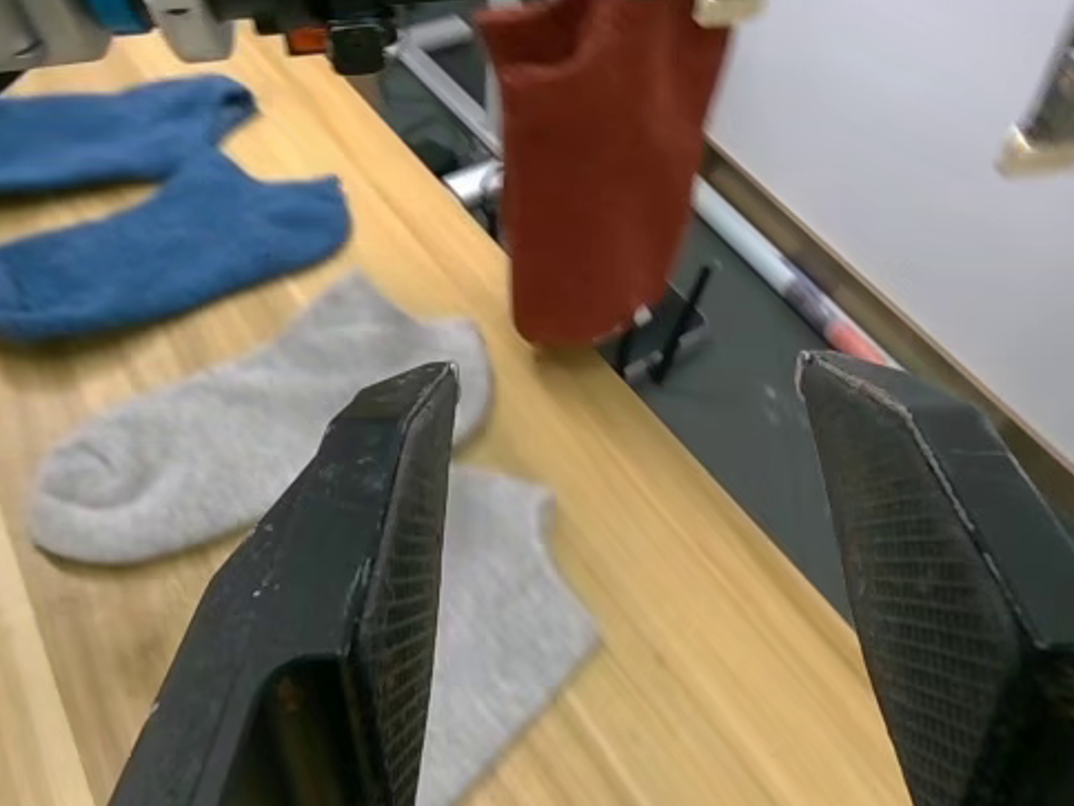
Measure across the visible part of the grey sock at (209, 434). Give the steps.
True size ≈ 19.1 cm
Opposite edges: (31, 504), (476, 331)
Size in the image = √((476 − 31)² + (504 − 331)²) = 477 px
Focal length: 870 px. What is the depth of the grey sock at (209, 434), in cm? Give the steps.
Distance = focal length × true size ÷ size in the image = 870 × 19.1 ÷ 477 = 34.8 cm
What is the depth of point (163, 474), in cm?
33.8
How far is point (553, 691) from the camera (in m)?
0.294
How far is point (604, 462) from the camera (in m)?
0.363
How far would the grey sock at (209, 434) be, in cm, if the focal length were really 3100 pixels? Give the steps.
Distance = focal length × true size ÷ size in the image = 3100 × 19.1 ÷ 477 = 124.1 cm
